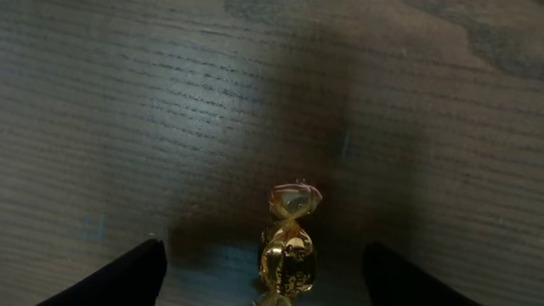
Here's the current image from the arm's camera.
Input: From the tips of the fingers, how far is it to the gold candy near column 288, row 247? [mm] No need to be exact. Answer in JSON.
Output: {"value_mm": 9}
